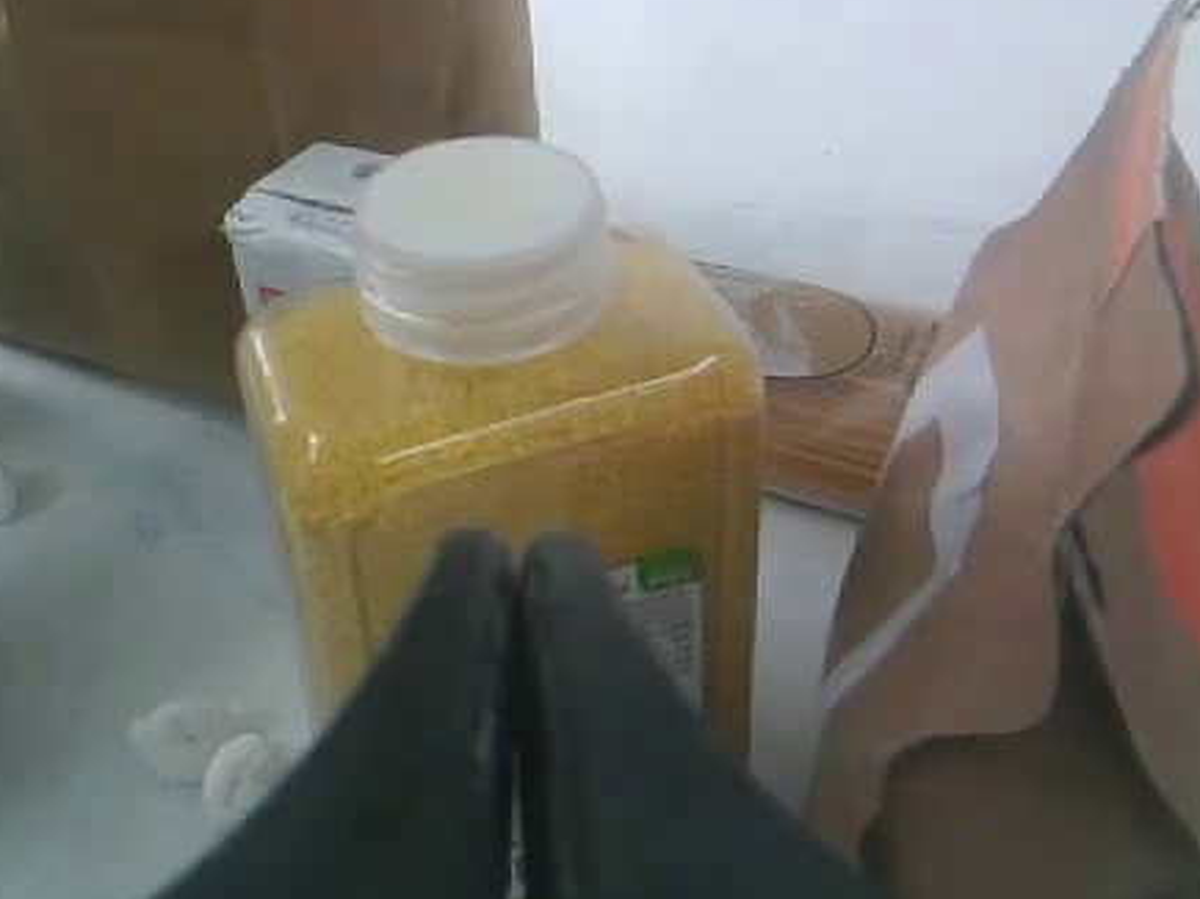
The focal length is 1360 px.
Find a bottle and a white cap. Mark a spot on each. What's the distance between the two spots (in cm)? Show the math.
Bottle: at (526, 374), depth: about 21.2 cm
White cap: at (485, 233), depth: about 20.7 cm
Gap across the image: about 2.3 cm
Depth gap = 21.2 - 20.7 = 0.5 cm
Total distance = sqrt(gap across the image^2 + depth gap^2) = sqrt(2.3^2 + 0.5^2) = 2.4 cm
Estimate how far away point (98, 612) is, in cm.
36.3
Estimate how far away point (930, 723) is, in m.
0.187
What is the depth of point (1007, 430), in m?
0.221
